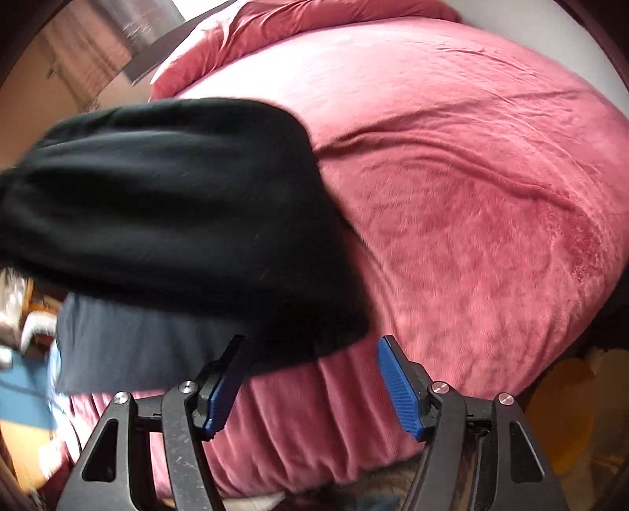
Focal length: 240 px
(1) Please determine whether the spot at pixel (356, 69) is closer to the camera than the spot at pixel (474, 202). Reply YES or NO.
Solution: NO
(2) The spot at pixel (401, 85) — depth? Give it in meters.
Solution: 0.244 metres
(3) From where this photo was taken, how far away is the spot at pixel (515, 268)? Give it in meters.
Solution: 0.132 metres
(4) How far away from the viewer does the spot at pixel (368, 478) sit? Give it in meters.
Solution: 0.117 metres
(5) Estimate how far from the lens the spot at pixel (145, 434) is. Give it in meters.
Solution: 0.058 metres
(6) I need to know: is the spot at pixel (462, 228) over 0.3 metres from the camera? Reply YES or NO.
Solution: NO
